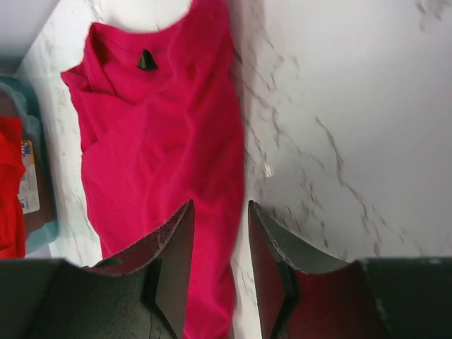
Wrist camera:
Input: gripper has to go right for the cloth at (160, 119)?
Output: no
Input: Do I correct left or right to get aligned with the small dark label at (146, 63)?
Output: left
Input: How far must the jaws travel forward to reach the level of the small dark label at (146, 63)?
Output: 9.6 centimetres
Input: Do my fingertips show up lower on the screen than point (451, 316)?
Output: no
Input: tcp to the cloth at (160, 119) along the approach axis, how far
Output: 6.1 centimetres
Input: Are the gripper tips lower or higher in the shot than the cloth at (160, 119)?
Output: lower
